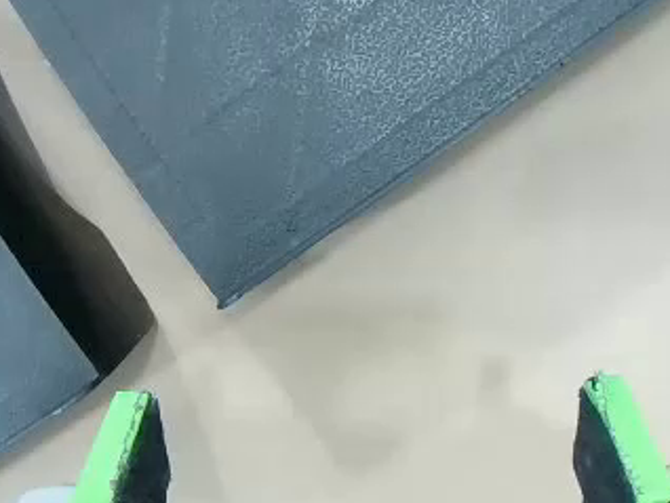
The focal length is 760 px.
**Question:** For this image, determine the depth of the point at [357, 125]. (Unit: millimeters)
**Answer:** 190

**Question:** Is the point at [165, 200] nearer than 130 millimeters to the camera or not?
**Answer:** no

**Question:** Give me the range from the camera to the point at [489, 316]. (Unit: millimeters)
**Answer:** 244

